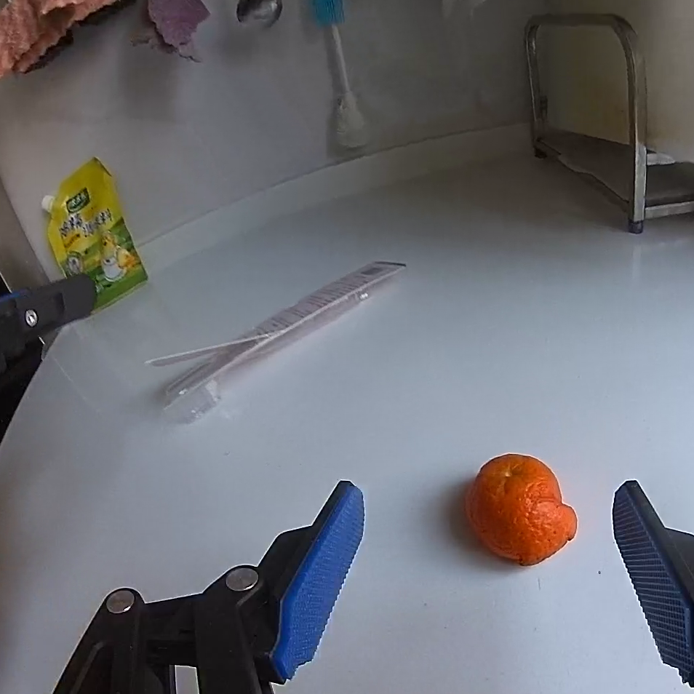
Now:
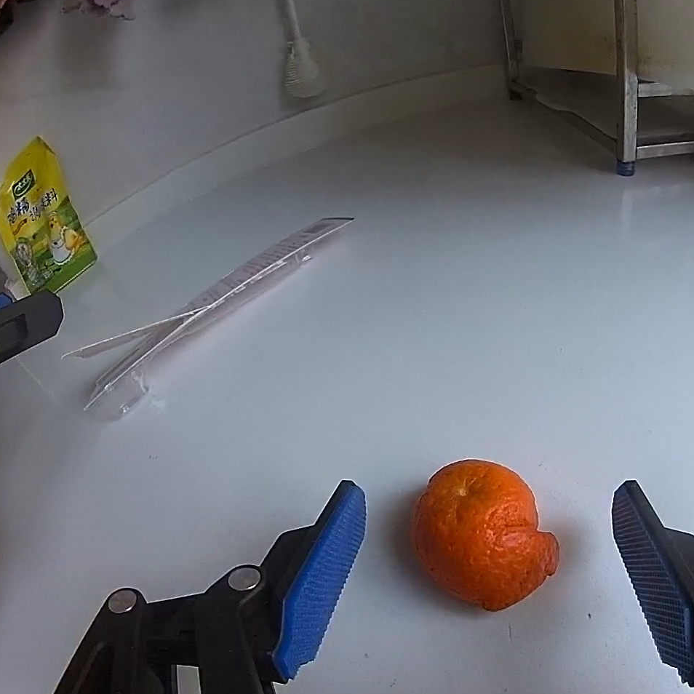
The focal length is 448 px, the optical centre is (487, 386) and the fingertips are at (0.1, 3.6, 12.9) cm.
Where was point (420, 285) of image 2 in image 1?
[464, 324]
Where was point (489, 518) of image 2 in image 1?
[528, 490]
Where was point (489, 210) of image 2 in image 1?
[520, 262]
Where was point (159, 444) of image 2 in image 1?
[236, 444]
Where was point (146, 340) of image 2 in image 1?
[216, 356]
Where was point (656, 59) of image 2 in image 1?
[662, 133]
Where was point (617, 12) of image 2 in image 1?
[630, 88]
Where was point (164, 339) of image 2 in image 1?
[239, 356]
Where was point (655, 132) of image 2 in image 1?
[662, 194]
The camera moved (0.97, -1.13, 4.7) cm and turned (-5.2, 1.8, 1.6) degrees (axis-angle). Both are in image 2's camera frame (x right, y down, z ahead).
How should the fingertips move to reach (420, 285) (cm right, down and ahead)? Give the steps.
In image 1: (464, 324)
Lens distortion: too large to triangulate
Depth ~ 21.1 cm
Right of the camera ~ -3.3 cm
Down from the camera ~ -4.9 cm
From the fingertips = (right, down, depth) - fingertips = (-3.3, -4.9, 21.1) - (0.1, 3.6, 12.9) = (-3.4, -8.5, 8.2) cm
If I closed now, would that point be between the fingertips? no
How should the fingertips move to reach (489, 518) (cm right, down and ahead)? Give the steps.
In image 1: (528, 490)
Lens distortion: small
Corrected for the turn = (528, 490) rotated by (5.2, -1.8, -1.6) degrees = (516, 447)
Disparity in y = 447 - 518 = -71 px
Pixels from centre = 447 - 386 = 61 px
Depth = (focal length * move down - pixels from centre * move ahead) / disparity = (448 * (-1.13) - 61 * 4.7) / (-71) = (-506.24 - 286.7) / (-71) = -792.94 / (-71) = 11.2 cm
Right of the camera = (x - centre x) * depth / focal length = (489 - 487) * 11.2 / 448 = 0.0 cm
Down from the camera = (y - centre y) * depth / focal length = (518 - 386) * 11.2 / 448 = 3.3 cm
From the fingertips = (right, down, depth) - fingertips = (0.0, 3.3, 11.2) - (0.1, 3.6, 12.9) = (-0.1, -0.3, -1.7) cm
If I closed now, would that point be between the fingertips? yes
